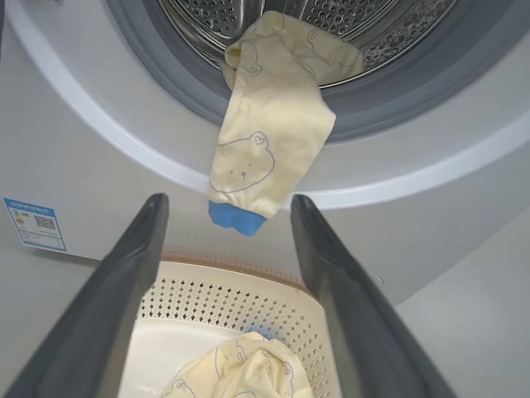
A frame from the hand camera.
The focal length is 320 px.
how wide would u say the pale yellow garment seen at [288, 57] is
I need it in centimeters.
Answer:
approximately 9.7 cm
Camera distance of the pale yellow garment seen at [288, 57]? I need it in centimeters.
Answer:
approximately 35.1 cm
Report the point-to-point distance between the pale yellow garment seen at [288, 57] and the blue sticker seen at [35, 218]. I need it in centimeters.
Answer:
approximately 36.7 cm
